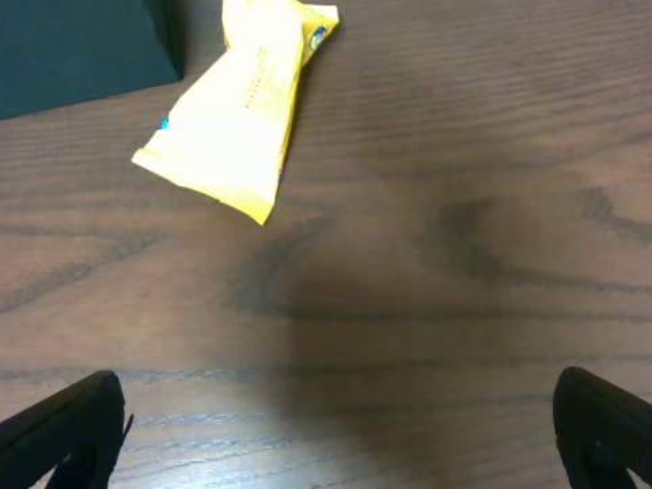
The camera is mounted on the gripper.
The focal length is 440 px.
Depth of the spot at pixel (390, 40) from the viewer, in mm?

245 millimeters or so.

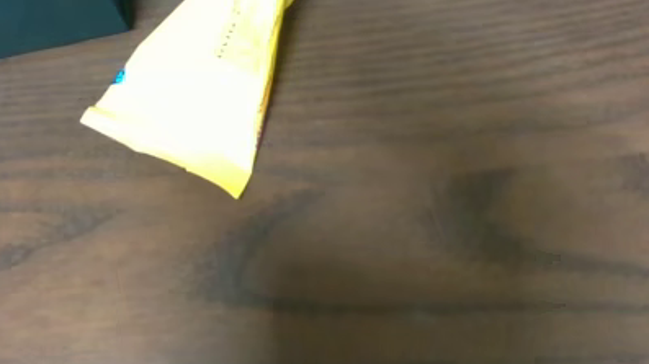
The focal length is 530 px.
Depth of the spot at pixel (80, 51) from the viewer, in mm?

237 millimeters or so.

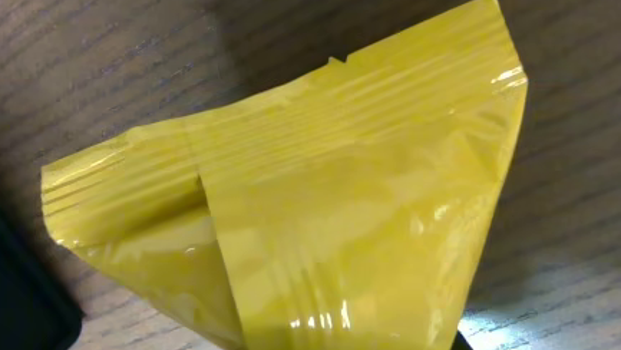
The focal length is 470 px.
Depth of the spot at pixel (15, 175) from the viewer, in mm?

106 millimeters or so.

